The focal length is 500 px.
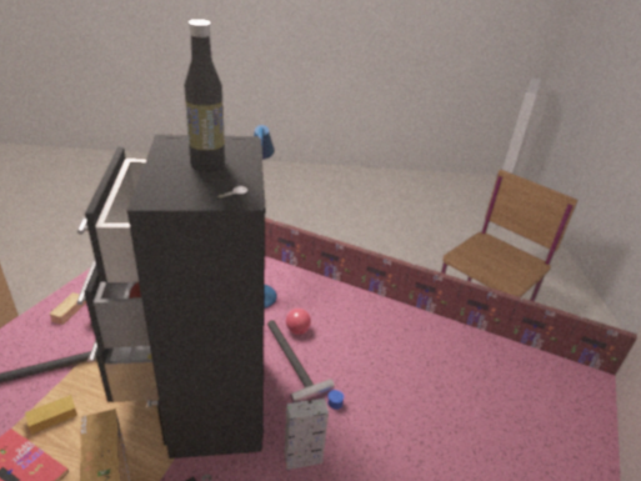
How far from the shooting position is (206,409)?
99.9cm

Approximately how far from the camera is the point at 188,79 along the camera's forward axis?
0.779 metres

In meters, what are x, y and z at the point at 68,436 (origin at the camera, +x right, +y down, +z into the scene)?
(-0.554, 0.430, 1.103)

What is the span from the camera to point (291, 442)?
1.022 meters

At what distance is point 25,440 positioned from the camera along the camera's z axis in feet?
3.522

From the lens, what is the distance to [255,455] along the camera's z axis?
3.596 feet

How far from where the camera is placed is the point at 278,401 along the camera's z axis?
3.996 feet

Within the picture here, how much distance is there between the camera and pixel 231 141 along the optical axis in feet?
3.167

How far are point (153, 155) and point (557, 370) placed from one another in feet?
3.856

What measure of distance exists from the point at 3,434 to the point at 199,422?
455 mm

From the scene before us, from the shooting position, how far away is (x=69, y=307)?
139.2 centimetres

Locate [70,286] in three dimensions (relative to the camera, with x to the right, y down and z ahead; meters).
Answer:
(-0.751, 0.139, 1.514)

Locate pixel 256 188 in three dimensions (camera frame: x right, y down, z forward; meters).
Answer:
(-0.104, -0.086, 0.818)

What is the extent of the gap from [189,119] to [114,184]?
0.620 feet

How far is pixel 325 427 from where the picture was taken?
1.019 metres
